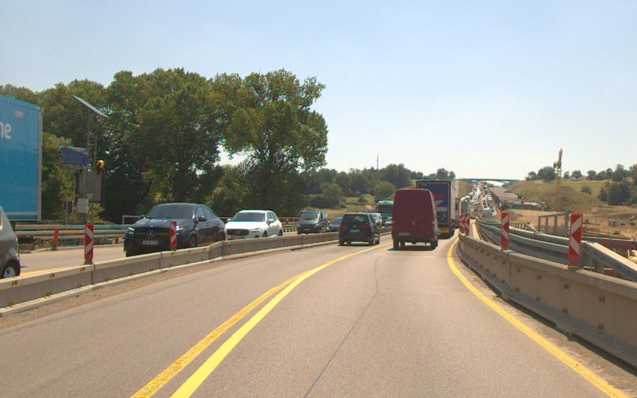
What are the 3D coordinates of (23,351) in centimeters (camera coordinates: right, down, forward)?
(-315, 156, 872)

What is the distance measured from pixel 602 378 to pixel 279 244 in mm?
24281

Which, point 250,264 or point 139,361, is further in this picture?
point 250,264

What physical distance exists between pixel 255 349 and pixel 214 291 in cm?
675

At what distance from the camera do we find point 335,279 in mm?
17915

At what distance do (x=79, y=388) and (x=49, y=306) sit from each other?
19.3ft

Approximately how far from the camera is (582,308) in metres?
9.90

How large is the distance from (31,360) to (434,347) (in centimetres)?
422

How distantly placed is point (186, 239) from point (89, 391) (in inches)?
520

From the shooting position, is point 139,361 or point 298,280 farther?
point 298,280

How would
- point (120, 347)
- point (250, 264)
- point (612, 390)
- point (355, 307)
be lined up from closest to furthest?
point (612, 390) < point (120, 347) < point (355, 307) < point (250, 264)

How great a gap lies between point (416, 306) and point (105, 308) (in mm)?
4876

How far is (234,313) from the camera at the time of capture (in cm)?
1180

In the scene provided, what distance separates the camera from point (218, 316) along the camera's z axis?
37.5ft

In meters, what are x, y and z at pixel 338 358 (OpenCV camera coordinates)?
(0.21, 1.56, 8.18)

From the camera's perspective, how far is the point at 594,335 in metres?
9.06

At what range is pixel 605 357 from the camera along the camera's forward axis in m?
8.47

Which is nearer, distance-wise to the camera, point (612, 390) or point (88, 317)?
point (612, 390)

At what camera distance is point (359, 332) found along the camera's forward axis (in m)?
9.92

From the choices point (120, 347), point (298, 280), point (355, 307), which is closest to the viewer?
point (120, 347)

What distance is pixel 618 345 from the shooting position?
27.0 ft

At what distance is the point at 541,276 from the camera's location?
11.9 meters

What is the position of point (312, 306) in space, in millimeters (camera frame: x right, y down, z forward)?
(-98, 1633, 12664)
